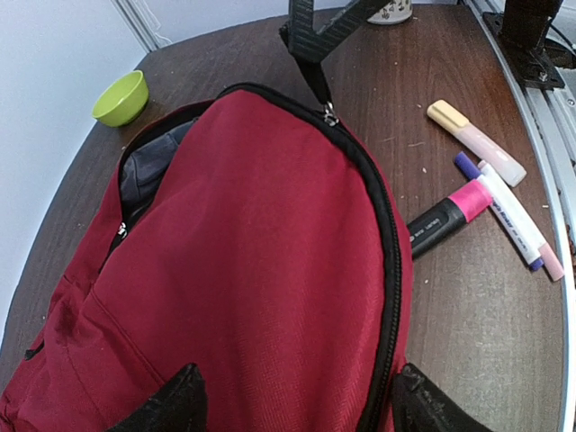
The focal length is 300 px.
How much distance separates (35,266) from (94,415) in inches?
15.50

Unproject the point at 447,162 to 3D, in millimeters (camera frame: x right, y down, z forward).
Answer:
(141, -58, 253)

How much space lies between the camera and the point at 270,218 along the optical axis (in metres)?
0.131

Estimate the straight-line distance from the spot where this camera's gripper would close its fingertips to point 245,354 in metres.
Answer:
0.030

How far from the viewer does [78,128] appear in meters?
0.483

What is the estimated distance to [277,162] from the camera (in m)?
0.143

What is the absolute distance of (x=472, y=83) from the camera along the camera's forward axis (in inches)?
11.39

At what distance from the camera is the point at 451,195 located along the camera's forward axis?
22.3cm

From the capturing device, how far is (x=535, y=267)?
0.603 feet

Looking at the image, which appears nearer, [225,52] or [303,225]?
[303,225]

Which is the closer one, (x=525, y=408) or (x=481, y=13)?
(x=525, y=408)

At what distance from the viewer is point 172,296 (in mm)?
156

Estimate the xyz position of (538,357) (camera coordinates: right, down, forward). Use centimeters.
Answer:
(17.8, 9.7, 15.8)

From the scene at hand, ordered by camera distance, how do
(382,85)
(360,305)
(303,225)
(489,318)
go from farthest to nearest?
(382,85) → (489,318) → (303,225) → (360,305)

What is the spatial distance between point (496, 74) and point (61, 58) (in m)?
0.737

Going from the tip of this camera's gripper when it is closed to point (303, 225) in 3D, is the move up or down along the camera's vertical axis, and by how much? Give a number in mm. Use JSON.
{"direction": "up", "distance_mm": 53}

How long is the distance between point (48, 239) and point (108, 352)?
1.217ft

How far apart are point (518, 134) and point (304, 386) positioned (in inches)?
12.11

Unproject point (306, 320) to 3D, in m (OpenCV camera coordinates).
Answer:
(0.004, 0.036, 0.111)

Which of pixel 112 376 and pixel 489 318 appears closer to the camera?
pixel 112 376

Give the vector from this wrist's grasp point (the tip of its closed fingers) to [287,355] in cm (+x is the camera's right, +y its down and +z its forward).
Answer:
(-0.4, -0.4, 1.4)

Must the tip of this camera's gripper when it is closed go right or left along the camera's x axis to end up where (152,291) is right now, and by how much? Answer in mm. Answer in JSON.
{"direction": "left", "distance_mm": 87}

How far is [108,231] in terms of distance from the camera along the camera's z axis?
0.874 feet

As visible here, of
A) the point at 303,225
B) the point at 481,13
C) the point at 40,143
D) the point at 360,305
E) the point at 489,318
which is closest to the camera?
the point at 360,305

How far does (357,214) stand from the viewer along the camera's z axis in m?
0.124

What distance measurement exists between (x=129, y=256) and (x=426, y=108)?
0.311 meters

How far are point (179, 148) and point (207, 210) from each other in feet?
0.343
